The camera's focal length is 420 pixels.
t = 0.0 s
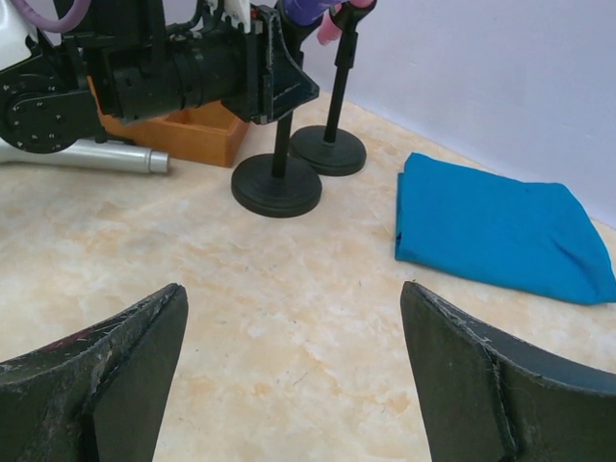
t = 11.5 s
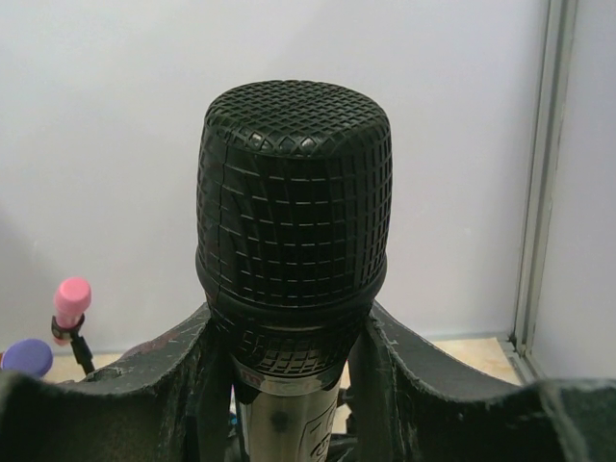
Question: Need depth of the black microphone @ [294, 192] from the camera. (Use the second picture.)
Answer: 7.5 centimeters

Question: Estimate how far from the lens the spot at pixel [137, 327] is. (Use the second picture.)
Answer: 88.8 centimeters

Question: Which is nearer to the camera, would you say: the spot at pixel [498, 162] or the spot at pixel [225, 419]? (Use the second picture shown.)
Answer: the spot at pixel [225, 419]

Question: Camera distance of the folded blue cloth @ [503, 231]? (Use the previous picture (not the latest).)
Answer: 49.6 centimeters

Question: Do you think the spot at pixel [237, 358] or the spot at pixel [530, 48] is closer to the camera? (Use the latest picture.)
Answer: the spot at pixel [237, 358]

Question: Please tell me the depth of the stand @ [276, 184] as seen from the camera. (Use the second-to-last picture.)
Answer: 50.2 centimeters

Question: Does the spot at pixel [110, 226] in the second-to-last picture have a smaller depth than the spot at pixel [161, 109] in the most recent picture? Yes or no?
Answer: yes

